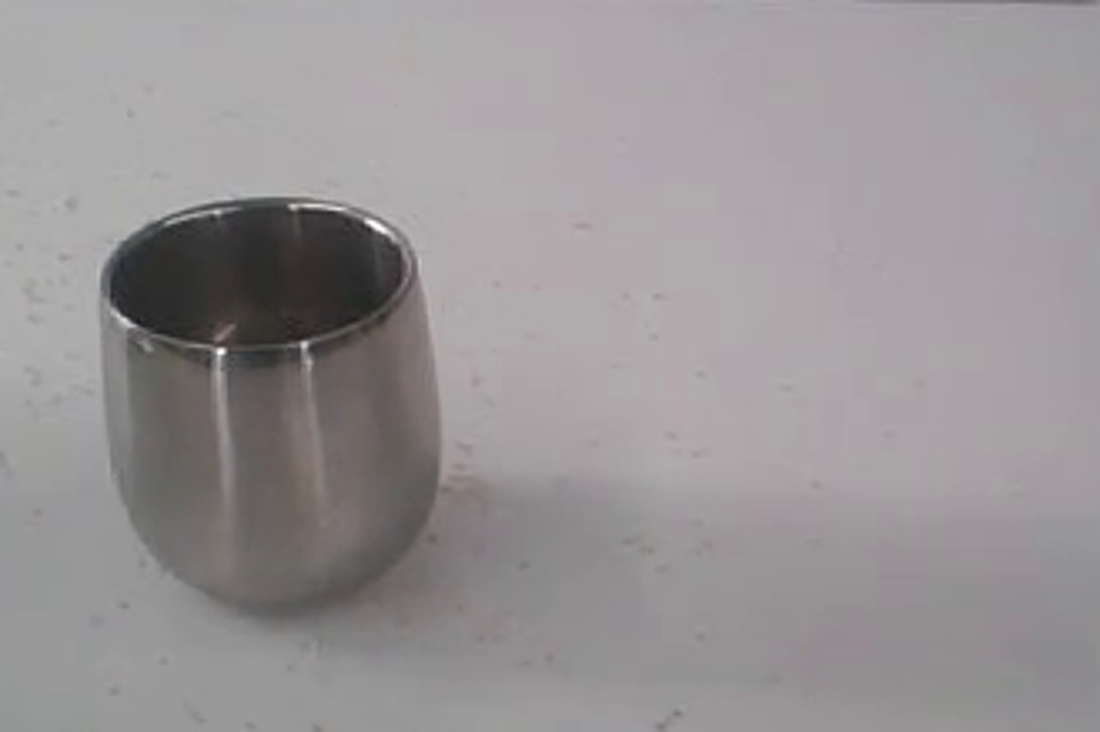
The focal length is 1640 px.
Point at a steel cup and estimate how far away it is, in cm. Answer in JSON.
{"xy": [269, 409], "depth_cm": 35.2}
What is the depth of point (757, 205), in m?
0.55
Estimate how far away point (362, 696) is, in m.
0.37
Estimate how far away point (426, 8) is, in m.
0.70
